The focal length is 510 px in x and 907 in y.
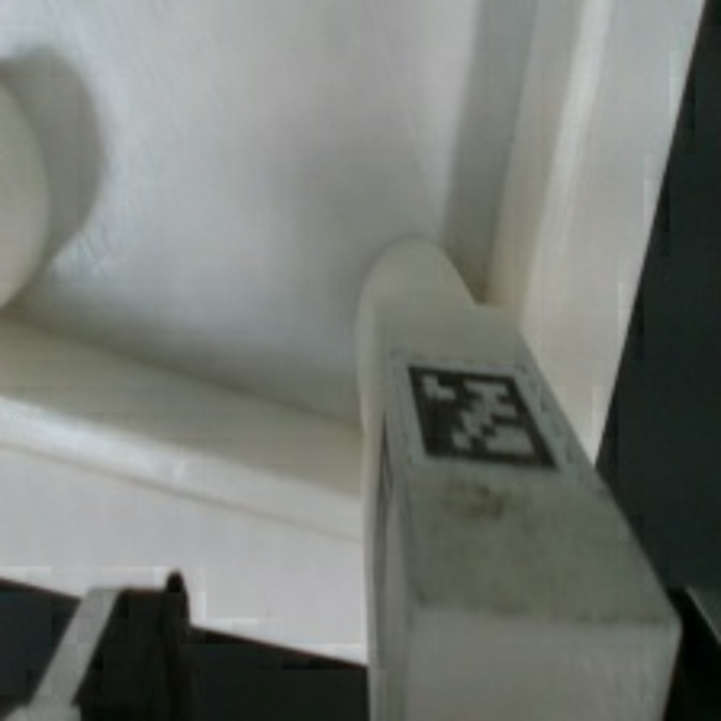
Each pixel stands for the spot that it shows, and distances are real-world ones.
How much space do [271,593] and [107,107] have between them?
80 millimetres

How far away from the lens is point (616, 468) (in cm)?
16.3

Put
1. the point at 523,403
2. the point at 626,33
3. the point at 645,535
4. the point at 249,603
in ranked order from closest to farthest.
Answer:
the point at 523,403 < the point at 626,33 < the point at 249,603 < the point at 645,535

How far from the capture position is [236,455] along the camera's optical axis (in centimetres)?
12.6

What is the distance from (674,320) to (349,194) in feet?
0.33

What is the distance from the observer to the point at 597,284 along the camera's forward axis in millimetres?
120

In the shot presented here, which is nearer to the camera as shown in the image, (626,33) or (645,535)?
(626,33)

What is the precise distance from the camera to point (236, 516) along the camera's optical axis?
12.6 centimetres

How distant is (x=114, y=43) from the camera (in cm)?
12.5

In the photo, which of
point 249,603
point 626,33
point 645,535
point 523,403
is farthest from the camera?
point 645,535

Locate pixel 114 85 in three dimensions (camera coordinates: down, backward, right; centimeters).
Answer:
(-3.8, -12.7, -6.3)

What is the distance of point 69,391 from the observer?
0.13 metres

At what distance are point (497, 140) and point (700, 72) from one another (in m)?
0.06

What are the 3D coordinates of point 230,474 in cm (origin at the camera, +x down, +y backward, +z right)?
(1.7, -12.5, -3.3)

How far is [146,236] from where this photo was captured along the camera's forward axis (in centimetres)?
13.5

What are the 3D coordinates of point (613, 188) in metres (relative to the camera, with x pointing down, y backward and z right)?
(-0.021, -0.116, 0.056)

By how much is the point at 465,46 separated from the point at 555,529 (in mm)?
86

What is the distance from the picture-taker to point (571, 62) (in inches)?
4.33

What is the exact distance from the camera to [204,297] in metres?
0.14

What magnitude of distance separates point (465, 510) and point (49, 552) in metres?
0.11

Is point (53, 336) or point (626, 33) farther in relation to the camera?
point (53, 336)

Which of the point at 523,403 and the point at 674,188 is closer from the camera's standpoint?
the point at 523,403
